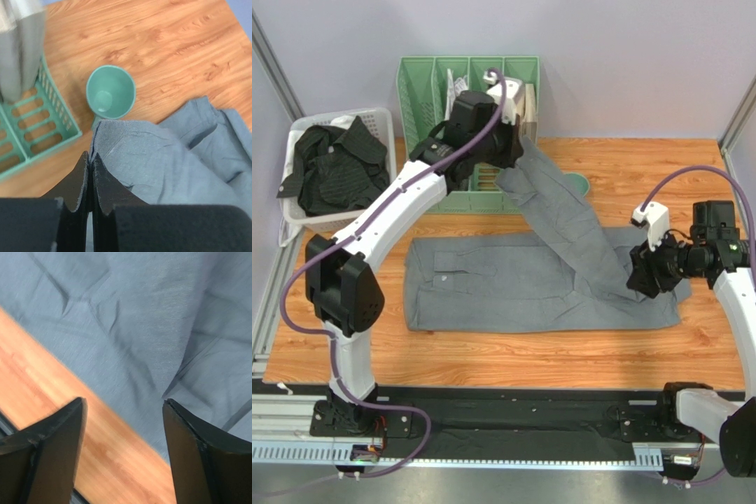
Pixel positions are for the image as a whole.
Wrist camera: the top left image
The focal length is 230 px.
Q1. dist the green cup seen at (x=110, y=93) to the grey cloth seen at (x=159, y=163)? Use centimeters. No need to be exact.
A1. ~16 centimeters

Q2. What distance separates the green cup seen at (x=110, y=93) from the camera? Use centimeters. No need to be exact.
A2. Roughly 43 centimeters.

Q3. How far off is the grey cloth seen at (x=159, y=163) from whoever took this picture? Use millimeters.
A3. Looks like 431 millimeters.

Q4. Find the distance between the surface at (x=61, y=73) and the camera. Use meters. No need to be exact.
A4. Around 0.42 meters.

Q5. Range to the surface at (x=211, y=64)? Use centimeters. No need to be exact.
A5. Approximately 56 centimeters.

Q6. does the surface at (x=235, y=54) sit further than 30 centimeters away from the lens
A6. yep

